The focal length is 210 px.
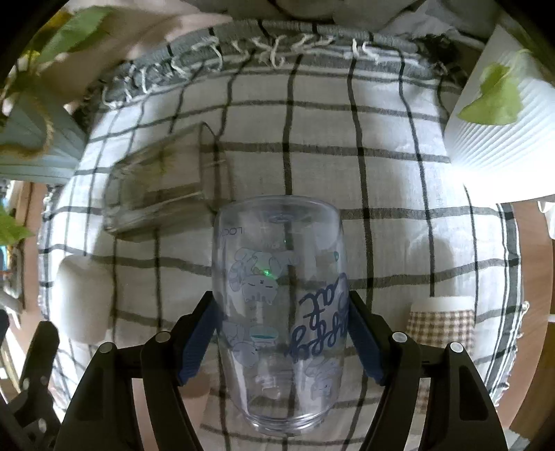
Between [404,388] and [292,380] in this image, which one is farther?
[292,380]

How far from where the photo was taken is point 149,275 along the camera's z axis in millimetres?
161

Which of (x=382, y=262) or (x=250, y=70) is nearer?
(x=382, y=262)

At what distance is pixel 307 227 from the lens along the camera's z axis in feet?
0.29

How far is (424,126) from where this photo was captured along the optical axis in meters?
0.16

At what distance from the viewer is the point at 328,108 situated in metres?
0.17

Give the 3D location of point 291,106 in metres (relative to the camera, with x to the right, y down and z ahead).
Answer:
(0.011, -0.124, 0.173)

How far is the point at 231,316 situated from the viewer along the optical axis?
0.278ft

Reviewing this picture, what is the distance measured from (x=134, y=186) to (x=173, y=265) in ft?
0.24

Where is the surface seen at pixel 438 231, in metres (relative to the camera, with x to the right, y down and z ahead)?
(0.136, -0.006, 0.148)

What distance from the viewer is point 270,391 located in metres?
0.08

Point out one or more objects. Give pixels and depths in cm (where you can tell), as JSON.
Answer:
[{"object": "white ribbed pot", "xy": [500, 146]}, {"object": "checked cloth", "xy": [382, 194], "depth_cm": 15.6}, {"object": "clear printed cup", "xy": [279, 312]}, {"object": "checked-sleeve cup", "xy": [441, 323], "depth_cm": 9.6}]

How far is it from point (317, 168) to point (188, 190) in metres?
0.10

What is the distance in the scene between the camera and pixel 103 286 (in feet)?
0.44

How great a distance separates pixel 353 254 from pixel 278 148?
0.10 metres

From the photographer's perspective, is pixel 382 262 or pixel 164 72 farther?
pixel 164 72

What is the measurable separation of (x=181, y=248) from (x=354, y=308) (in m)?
0.14

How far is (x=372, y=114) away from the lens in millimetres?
167
